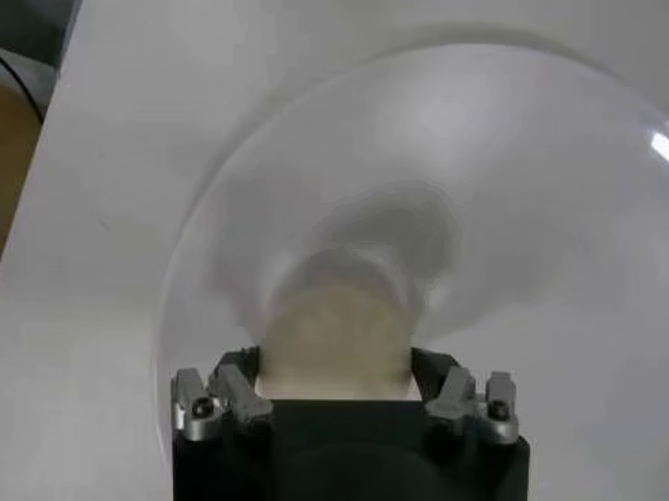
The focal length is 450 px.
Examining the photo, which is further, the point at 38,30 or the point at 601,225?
the point at 38,30

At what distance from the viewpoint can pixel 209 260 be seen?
0.232 meters

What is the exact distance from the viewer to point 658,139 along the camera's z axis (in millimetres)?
237

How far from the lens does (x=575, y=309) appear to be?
252 millimetres

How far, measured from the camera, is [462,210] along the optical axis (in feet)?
0.805

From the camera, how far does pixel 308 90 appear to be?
9.57 inches

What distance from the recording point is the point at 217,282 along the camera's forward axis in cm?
23.5

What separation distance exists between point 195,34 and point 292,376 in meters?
0.189

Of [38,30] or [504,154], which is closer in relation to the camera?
[504,154]

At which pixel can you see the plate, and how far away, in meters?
[529,204], 0.245 meters

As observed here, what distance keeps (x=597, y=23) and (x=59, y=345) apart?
346 millimetres

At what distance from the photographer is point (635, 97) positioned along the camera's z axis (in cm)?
23.5

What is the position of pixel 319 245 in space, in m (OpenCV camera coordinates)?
(-0.009, -0.003, 0.242)

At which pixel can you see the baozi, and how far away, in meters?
[330, 327], 0.221 meters

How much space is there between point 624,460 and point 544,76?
216 mm

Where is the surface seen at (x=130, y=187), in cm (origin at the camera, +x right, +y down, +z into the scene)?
(-11.2, -3.5, 23.9)

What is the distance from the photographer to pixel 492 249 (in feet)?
0.815

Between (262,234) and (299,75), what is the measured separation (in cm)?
8.9
